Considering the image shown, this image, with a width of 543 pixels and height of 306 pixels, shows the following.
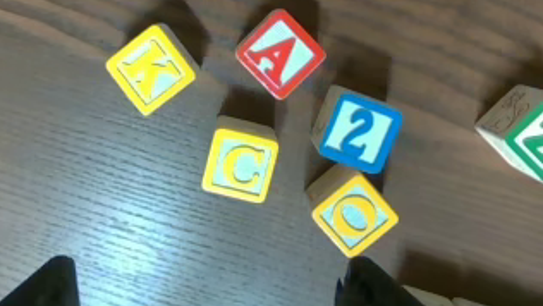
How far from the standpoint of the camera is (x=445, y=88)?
0.929ft

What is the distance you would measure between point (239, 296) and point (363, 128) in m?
0.115

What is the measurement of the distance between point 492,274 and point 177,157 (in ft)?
0.565

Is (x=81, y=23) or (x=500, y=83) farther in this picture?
(x=500, y=83)

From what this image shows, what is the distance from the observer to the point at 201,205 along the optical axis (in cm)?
28.9

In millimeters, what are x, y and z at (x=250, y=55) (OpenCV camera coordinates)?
(-10, -43, 242)

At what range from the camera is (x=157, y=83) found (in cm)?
24.2

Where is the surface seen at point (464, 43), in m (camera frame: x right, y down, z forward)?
(0.092, -0.053, 0.278)

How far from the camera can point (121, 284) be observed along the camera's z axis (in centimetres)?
29.7

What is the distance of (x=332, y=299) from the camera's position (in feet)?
1.007

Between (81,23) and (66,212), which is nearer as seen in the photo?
(81,23)

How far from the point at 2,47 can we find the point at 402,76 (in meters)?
0.199

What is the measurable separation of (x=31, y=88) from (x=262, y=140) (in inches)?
4.72

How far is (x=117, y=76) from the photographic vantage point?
23.9cm

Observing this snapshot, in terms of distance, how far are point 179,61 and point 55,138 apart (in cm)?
8.5

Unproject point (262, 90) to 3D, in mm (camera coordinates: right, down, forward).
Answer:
(-5, -31, 277)

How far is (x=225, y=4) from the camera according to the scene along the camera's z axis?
0.265 m

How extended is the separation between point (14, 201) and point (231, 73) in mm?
132

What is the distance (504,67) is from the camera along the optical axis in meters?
0.283

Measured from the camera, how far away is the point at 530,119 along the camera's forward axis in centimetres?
25.8
